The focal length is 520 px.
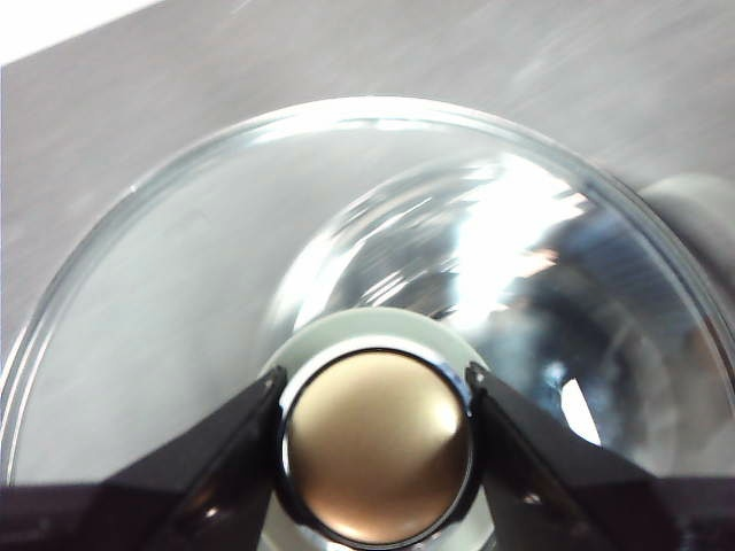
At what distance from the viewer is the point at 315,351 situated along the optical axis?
0.12m

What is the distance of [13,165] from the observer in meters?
0.49

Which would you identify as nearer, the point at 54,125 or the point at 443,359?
the point at 443,359

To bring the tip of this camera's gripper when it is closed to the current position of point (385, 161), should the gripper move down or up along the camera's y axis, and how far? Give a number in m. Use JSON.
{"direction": "up", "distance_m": 0.128}

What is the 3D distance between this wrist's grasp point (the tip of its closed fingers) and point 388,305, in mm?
100

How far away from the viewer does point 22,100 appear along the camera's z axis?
1.718 feet

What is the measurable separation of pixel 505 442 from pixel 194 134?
469 millimetres

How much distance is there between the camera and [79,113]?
51.1 cm

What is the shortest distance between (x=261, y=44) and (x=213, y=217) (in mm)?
205

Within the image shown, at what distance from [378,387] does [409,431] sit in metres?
0.01

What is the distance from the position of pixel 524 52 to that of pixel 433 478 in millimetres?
492

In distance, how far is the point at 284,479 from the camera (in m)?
0.10

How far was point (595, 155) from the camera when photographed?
0.45 metres

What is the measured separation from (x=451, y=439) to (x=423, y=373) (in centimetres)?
1.4

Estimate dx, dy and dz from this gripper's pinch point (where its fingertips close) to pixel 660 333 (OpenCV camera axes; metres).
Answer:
(0.108, -0.005, 0.065)

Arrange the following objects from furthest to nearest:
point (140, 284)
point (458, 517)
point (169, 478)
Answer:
point (140, 284) > point (458, 517) > point (169, 478)

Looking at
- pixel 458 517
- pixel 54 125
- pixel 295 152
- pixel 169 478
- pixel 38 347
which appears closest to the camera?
pixel 169 478

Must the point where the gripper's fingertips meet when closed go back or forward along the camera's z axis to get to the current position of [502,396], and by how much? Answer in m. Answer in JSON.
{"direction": "back", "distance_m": 0.024}

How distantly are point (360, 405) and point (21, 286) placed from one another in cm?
44.8

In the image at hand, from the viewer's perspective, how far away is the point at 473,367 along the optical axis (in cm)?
12.6

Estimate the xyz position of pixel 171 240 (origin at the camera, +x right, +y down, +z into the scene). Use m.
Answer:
(-0.172, -0.030, 0.441)

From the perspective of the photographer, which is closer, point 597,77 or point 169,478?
point 169,478

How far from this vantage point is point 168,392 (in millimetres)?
399

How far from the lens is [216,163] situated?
0.639ft

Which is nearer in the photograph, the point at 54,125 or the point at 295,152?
the point at 295,152

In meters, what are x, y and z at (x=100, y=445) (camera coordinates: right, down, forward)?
(-0.204, 0.125, 0.387)

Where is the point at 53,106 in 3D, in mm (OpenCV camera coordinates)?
(-319, -169, 518)
